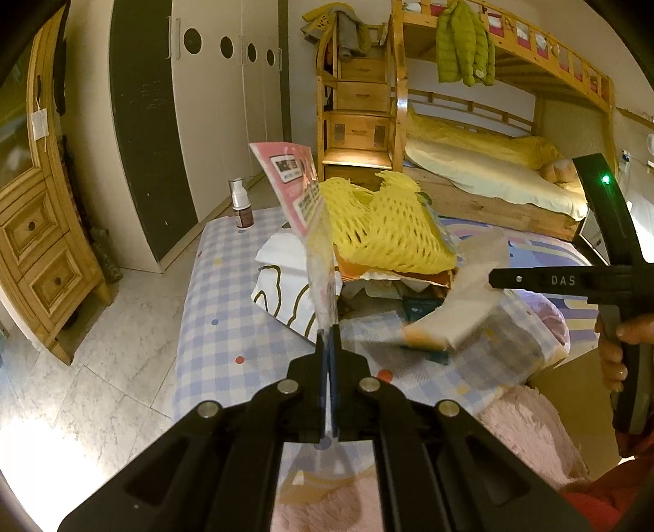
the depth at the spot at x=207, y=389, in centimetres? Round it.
About 21 cm
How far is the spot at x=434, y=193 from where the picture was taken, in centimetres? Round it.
About 131 cm
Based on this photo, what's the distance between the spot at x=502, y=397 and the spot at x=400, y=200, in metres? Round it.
About 0.22 m
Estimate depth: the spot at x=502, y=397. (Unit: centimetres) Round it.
About 18 cm
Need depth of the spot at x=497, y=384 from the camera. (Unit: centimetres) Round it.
About 19 cm
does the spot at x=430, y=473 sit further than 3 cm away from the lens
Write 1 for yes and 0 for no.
1
